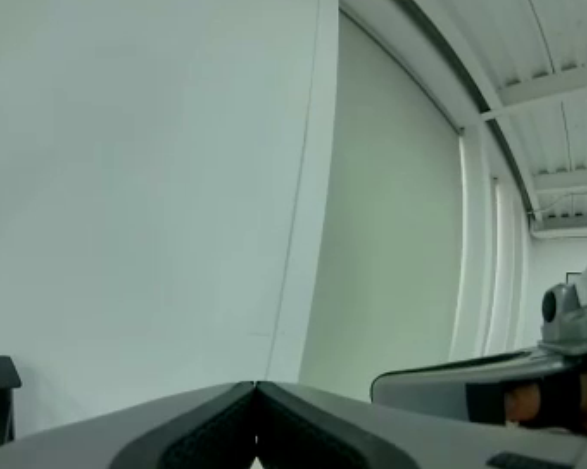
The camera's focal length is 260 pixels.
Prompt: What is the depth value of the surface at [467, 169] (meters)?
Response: 1.91

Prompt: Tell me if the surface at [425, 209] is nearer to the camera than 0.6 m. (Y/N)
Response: N.

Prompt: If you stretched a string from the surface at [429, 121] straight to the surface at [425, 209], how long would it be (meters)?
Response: 0.65

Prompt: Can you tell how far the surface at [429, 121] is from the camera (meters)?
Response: 1.60

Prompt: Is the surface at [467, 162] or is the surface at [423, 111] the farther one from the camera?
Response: surface at [467, 162]

